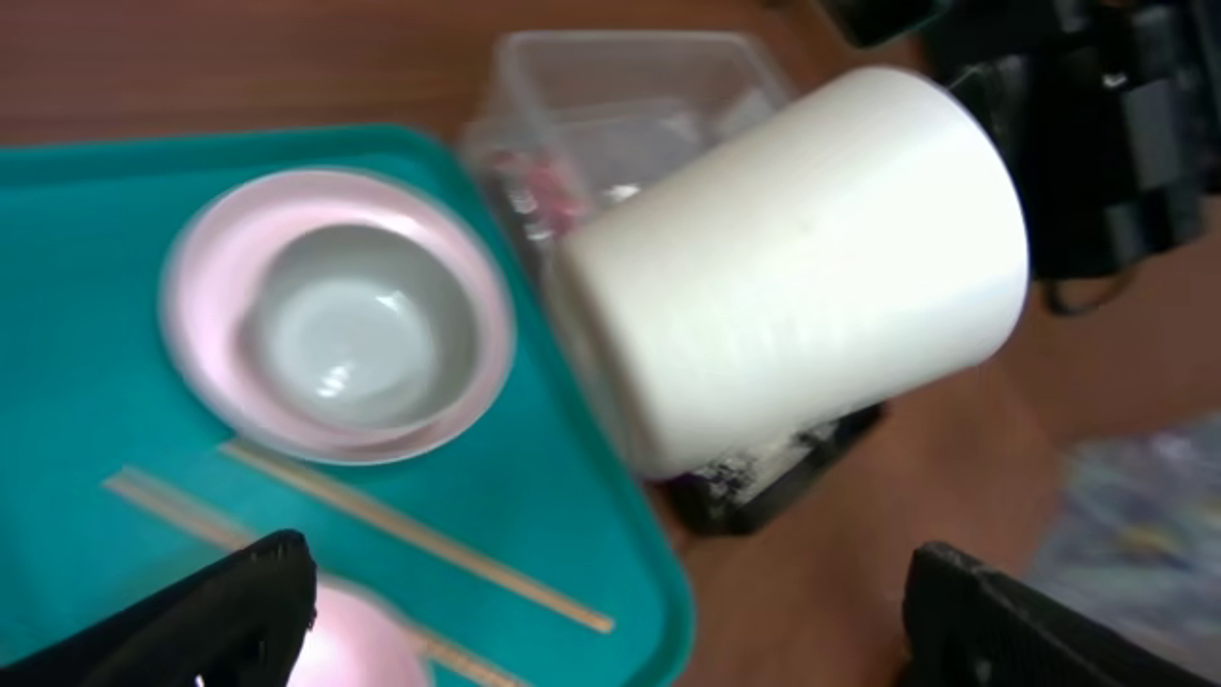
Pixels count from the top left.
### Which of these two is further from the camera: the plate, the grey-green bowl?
The grey-green bowl.

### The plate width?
7.6 in.

